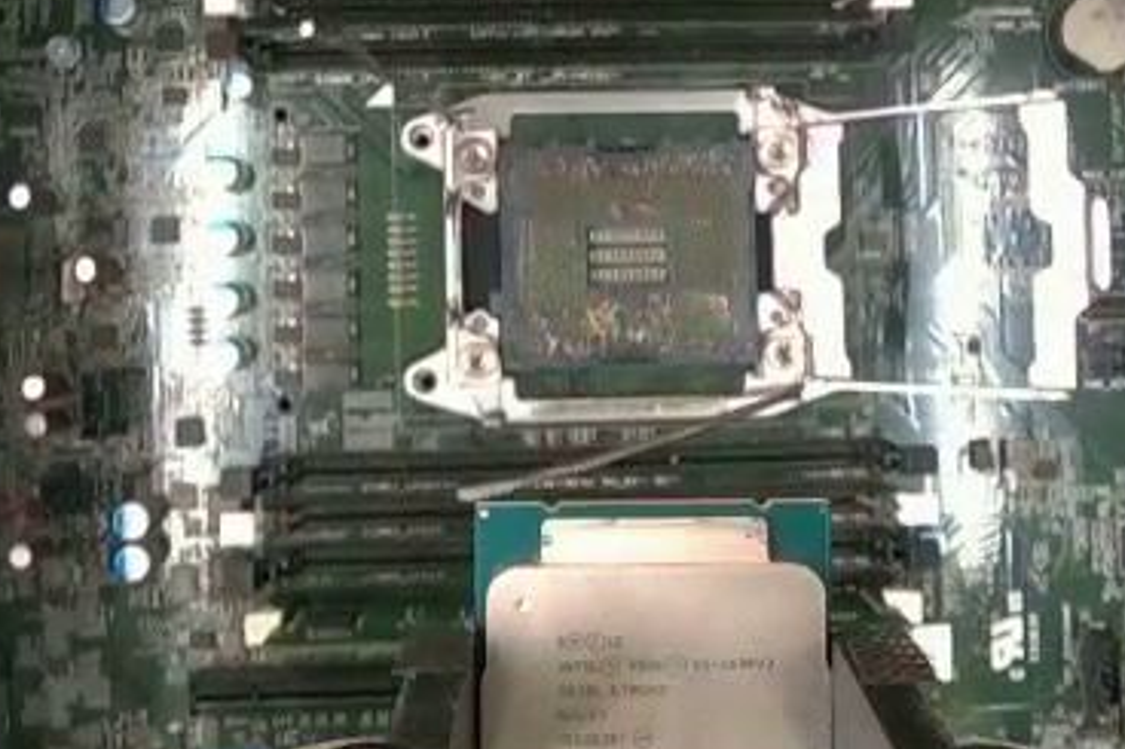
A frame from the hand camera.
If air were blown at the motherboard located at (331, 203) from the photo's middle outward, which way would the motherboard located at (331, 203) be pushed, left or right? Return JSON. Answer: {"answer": "left"}
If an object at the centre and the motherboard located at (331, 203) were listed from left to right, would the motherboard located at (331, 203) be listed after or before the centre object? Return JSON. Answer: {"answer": "before"}
